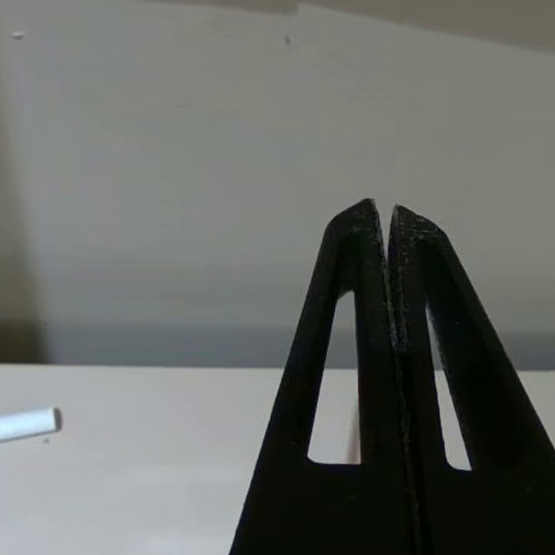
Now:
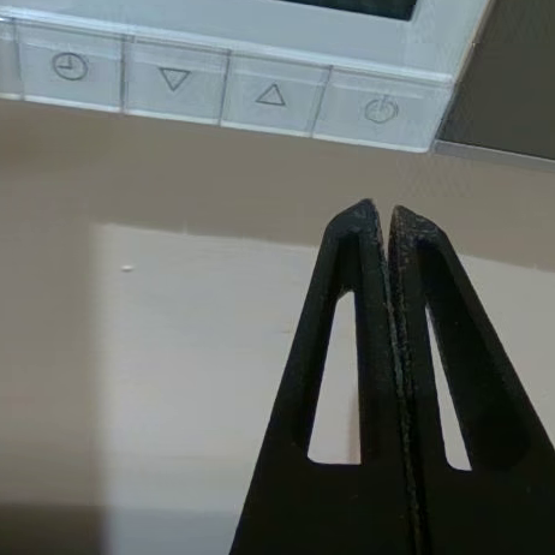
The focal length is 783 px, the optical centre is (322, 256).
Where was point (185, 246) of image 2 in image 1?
[71, 6]
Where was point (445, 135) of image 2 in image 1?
out of view
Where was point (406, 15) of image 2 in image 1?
out of view
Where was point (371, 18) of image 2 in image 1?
out of view
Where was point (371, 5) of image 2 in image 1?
out of view
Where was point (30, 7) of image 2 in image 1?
out of view
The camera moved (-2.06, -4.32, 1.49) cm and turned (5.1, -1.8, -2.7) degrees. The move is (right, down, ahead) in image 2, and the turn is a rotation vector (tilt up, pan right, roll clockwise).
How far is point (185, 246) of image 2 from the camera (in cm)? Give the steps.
Match in image 1: (71, 6)
Lens distortion: small
Without the rotation = (71, 6) rotated by (-5.1, 1.8, 2.7) degrees = (114, 72)
Shift in y = 72 - 246 = -174 px
Pixels from centre = 72 - 256 = -184 px
Depth = (focal length * move down - pixels from centre * move ahead) / shift = (783 * (-4.32) - (-184) * 1.49) / (-174) = (-3382.56 - (-274.16)) / (-174) = -3108.4 / (-174) = 17.9 cm
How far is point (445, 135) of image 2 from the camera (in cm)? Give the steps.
Match in image 1: out of view, so can't triangulate
Estimated depth ~ 13.8 cm
